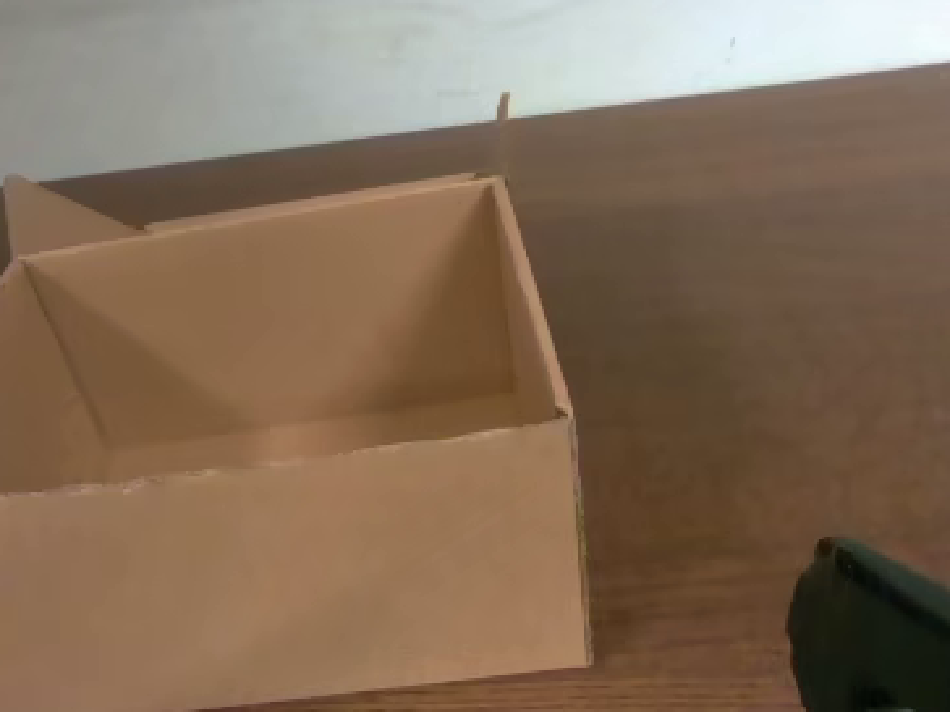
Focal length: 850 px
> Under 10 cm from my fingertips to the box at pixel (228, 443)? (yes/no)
no
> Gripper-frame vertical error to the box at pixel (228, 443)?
down by 15.5 cm
